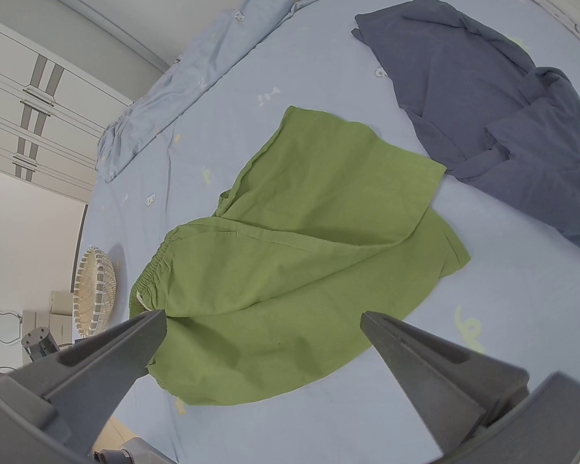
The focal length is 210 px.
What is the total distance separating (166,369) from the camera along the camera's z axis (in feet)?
0.871

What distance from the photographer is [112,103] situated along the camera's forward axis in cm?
84.4

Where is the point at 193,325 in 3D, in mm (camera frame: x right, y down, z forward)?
(-142, 145, 289)

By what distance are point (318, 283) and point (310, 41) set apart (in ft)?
1.551

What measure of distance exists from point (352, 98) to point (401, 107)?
7.8 cm

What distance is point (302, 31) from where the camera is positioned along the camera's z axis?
372mm

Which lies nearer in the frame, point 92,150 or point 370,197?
point 370,197

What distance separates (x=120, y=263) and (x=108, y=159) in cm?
60.4

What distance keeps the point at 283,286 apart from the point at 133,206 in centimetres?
56.6

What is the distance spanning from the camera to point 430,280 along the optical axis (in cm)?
18.3

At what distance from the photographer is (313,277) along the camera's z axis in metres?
0.235

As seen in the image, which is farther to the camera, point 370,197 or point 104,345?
point 370,197

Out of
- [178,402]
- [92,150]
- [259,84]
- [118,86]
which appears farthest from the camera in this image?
[92,150]

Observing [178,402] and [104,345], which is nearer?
[104,345]

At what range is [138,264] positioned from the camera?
44.0 cm

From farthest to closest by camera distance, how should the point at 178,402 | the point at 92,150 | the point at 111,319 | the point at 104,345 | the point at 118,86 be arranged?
the point at 92,150, the point at 118,86, the point at 111,319, the point at 178,402, the point at 104,345

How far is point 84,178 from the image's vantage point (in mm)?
1313

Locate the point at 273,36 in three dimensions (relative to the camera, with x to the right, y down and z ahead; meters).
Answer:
(-0.026, -0.507, 0.422)

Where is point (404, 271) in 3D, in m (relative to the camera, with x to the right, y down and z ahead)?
(0.113, 0.040, 0.199)

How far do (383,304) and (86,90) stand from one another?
157.2cm

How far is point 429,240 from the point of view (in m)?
0.191

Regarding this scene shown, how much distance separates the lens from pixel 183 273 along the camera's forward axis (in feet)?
1.064

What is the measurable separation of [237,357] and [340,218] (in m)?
0.215
